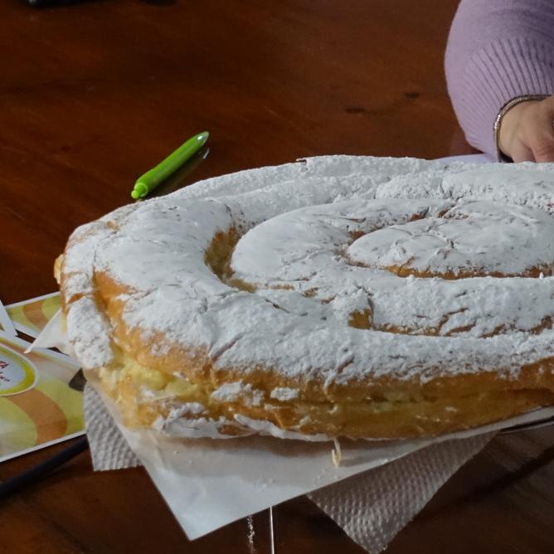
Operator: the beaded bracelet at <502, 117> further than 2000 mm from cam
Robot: No.
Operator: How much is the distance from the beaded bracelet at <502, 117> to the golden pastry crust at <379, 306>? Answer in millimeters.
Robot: 354 mm.
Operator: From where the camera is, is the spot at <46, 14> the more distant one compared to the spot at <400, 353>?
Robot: Yes.
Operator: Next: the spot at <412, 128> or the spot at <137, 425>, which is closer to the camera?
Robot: The spot at <137, 425>.
